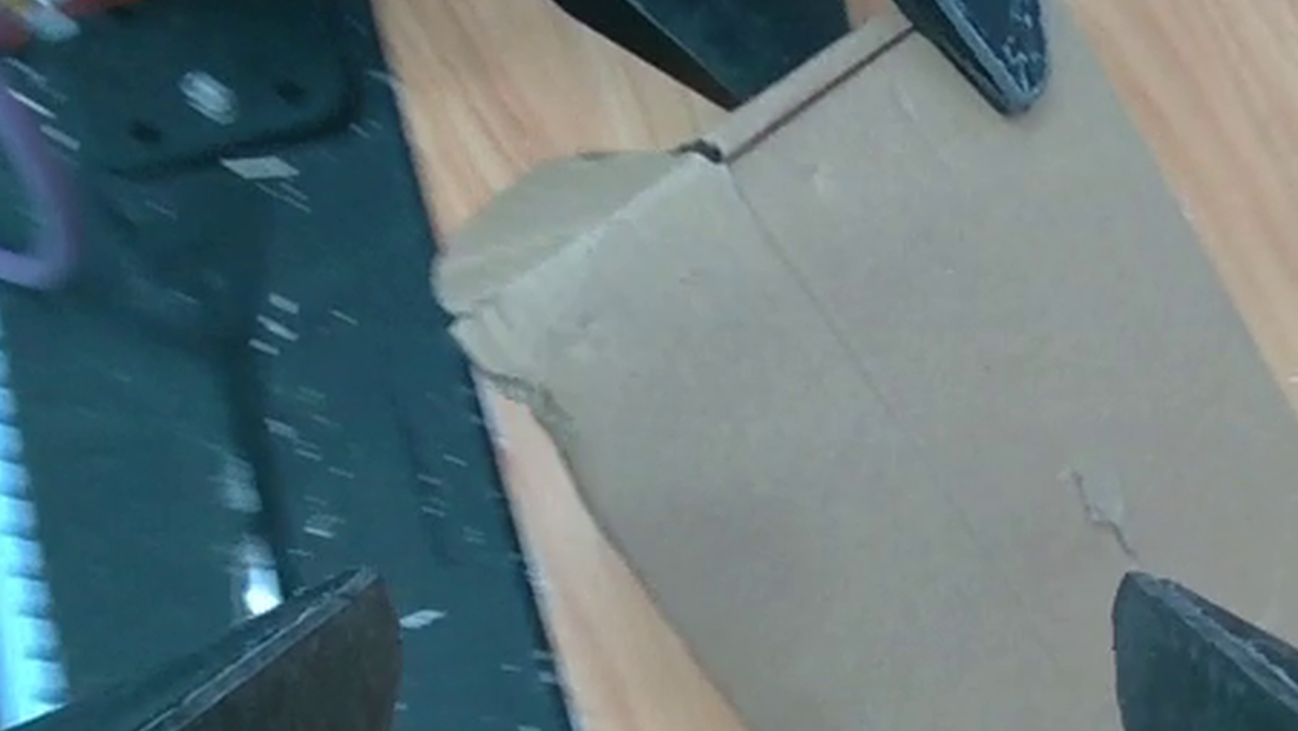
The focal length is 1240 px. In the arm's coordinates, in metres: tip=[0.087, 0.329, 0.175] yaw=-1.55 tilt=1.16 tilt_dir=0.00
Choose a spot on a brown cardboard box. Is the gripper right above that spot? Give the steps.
Brown cardboard box: at (859, 326)
Spot straight below the gripper: (711, 652)
Offset right in the picture ≈ 0.023 m
Offset up in the picture ≈ 0.052 m
Picture right, in the arm's axes = (cos(yaw), sin(yaw)) = (cos(-1.55), sin(-1.55)) = (0.021, -1.000)
Picture up, in the arm's axes = (-sin(yaw), cos(yaw)) = (1.000, 0.021)
Move = offset right * picture right + offset up * picture up = 0.023 * (0.021, -1.000) + 0.052 * (1.000, 0.021) = (0.052, -0.022) m
New position = tip + move = (0.087, 0.329) + (0.052, -0.022) = (0.139, 0.307) m
Distance to move = sqrt(0.052^2 + (-0.022)^2) = 0.056 m
Lined up (within 0.02 m)? 0.056 >= 0.02, so no
